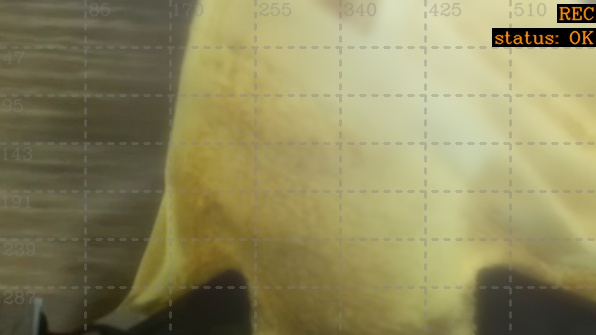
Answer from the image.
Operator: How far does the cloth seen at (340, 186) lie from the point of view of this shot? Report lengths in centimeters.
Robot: 13.0
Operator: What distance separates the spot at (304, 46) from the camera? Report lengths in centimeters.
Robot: 12.6
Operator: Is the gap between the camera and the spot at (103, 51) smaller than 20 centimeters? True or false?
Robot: True.
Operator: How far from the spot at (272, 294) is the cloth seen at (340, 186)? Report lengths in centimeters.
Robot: 3.7
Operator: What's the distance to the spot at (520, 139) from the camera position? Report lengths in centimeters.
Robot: 13.1
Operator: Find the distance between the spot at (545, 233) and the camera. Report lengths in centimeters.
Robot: 13.4
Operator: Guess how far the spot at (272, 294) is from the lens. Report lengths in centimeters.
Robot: 13.5
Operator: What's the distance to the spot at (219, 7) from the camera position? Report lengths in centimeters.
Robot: 12.2
